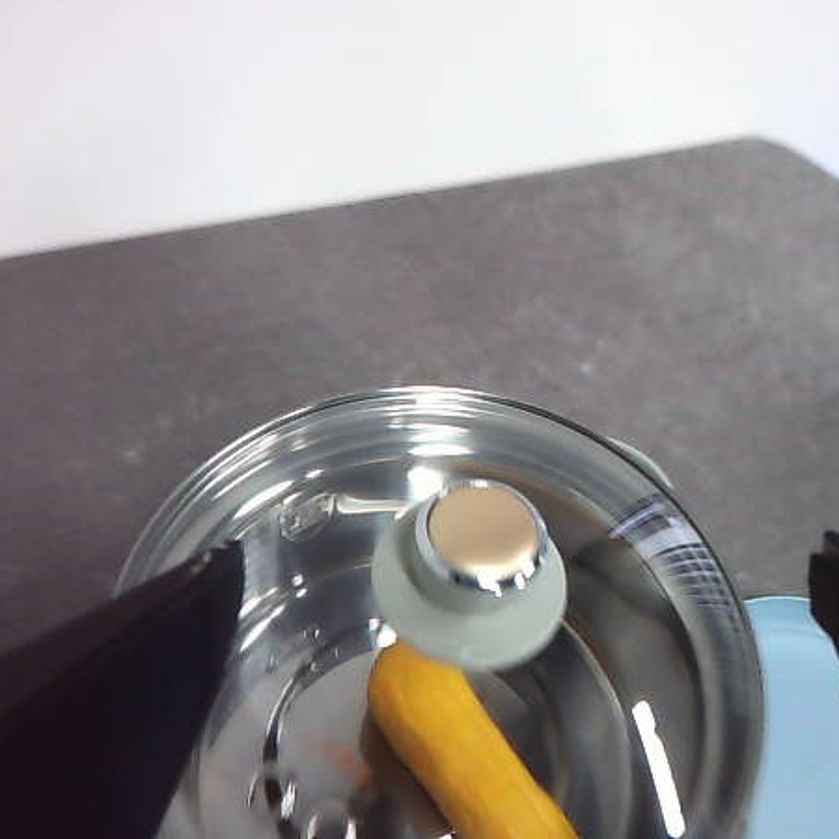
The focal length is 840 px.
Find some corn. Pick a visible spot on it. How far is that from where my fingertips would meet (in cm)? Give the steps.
Where the fingertips would meet: at (532, 563), depth ≈ 13.3 cm
Corn: at (426, 707), depth ≈ 35.3 cm
Forward = object depth − fingertip depth = 35.3 − 13.3 = 22.0 cm
Right of the fingertips ≈ -4.4 cm
Down from the fingertips ≈ 10.4 cm
Distance = √(forward² + right² + down²) = √(22.0² + (-4.4)² + 10.4²) = 24.7 cm
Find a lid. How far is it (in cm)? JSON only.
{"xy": [528, 536], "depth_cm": 29.2}
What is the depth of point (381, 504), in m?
0.40
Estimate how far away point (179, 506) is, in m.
0.34
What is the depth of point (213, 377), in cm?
58.0
